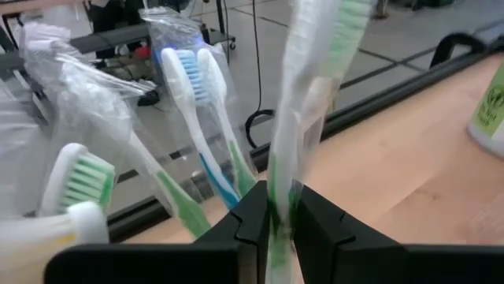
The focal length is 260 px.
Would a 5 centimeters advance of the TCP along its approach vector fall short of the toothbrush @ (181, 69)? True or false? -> false
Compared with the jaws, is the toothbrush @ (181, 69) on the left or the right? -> left
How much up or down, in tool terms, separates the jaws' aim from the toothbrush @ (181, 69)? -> up by 4.8 centimeters
